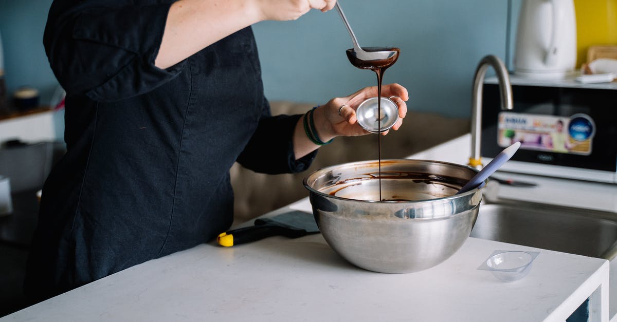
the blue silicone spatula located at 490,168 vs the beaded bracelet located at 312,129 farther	the beaded bracelet
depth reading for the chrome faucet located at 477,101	2.0 m
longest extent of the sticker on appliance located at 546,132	0.2 m
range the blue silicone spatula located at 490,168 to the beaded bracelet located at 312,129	0.4 m
